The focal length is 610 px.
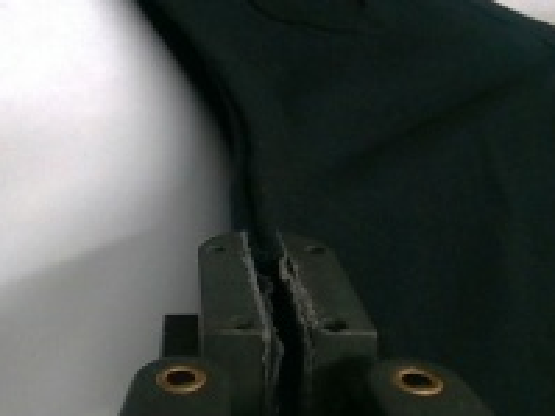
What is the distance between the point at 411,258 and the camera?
0.22 m

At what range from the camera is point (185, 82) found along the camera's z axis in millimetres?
208

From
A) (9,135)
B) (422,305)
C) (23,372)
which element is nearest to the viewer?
(23,372)

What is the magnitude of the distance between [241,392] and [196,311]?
0.267 ft

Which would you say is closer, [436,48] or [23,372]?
[23,372]

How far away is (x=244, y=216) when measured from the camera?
0.18m

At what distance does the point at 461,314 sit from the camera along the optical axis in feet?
0.73

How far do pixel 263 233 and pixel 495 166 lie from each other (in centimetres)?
14.8

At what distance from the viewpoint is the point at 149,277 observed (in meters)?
0.16

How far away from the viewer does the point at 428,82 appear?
11.38 inches

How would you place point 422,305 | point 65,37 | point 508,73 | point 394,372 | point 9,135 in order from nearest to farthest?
point 394,372, point 9,135, point 65,37, point 422,305, point 508,73

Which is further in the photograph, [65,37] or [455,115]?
[455,115]

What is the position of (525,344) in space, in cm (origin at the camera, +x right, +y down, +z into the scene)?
(9.1, 5.1, 23.4)

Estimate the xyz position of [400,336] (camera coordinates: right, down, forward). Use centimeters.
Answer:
(3.9, 4.2, 19.9)

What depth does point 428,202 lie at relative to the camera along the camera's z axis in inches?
9.60

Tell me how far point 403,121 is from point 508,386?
111 mm

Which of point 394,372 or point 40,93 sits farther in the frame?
point 40,93

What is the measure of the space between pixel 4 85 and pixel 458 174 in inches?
7.22

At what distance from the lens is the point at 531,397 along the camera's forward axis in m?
0.22

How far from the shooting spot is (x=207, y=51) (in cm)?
21.4

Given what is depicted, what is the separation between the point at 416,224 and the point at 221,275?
0.15 meters

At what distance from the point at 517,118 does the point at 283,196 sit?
170 mm

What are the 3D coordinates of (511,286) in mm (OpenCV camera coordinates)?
(90, 31, 246)
